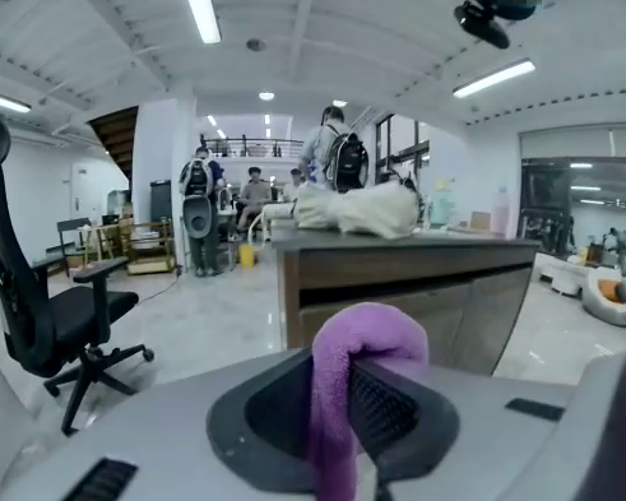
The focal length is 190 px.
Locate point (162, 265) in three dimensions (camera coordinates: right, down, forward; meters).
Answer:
(-2.052, 0.200, 2.259)

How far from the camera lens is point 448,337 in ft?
1.164

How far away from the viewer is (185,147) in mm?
2253

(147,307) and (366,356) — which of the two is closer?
(366,356)

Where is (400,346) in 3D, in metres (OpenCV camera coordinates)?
(0.044, 0.048, 0.086)

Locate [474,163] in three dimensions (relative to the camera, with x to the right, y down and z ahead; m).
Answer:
(3.422, -1.876, 3.146)

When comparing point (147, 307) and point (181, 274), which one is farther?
point (181, 274)

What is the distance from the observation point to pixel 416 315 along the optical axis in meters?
0.308

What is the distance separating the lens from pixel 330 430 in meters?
0.083

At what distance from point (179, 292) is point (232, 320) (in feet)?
2.879

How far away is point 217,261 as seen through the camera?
2.308 metres

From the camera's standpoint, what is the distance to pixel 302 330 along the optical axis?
250 millimetres

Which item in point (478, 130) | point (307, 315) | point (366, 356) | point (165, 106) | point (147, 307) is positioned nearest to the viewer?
point (366, 356)

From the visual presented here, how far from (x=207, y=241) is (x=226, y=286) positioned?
1.966 feet

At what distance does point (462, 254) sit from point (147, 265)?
316.5 centimetres

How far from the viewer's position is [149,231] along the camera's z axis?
2579mm

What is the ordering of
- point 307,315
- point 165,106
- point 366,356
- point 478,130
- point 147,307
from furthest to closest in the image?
point 478,130, point 165,106, point 147,307, point 307,315, point 366,356

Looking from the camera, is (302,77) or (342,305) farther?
(302,77)

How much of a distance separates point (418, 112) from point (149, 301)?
488.2 cm

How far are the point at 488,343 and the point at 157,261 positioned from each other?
3211 mm

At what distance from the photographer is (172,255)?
2.454 metres

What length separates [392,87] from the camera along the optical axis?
8.003ft

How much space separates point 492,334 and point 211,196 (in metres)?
2.470
